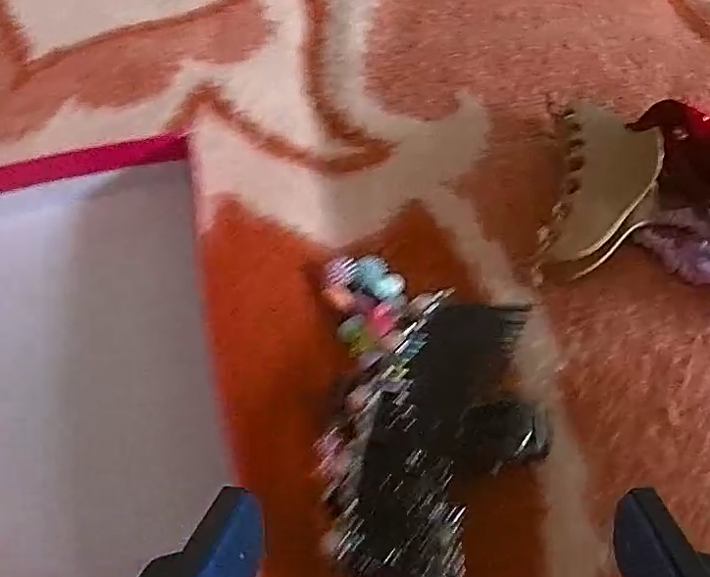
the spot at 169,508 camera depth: 18cm
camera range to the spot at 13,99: 29cm
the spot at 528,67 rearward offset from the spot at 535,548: 15cm
